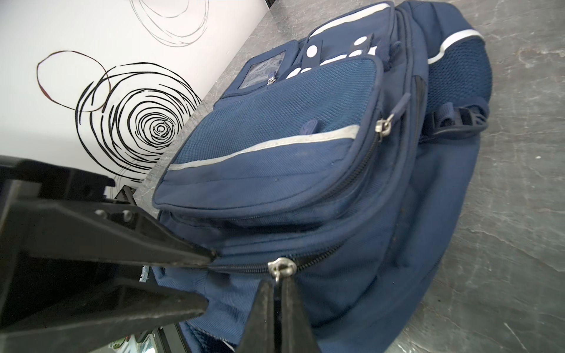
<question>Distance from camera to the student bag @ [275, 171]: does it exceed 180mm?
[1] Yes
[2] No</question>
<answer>[2]</answer>
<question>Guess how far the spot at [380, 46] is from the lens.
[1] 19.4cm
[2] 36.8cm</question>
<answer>[1]</answer>
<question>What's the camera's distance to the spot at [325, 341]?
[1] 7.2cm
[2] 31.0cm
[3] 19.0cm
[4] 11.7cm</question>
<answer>[4]</answer>
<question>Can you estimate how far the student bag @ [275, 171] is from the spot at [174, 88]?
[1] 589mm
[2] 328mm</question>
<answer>[1]</answer>
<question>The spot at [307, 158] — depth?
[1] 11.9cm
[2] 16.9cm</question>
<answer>[1]</answer>
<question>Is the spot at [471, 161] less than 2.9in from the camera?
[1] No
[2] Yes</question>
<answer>[1]</answer>
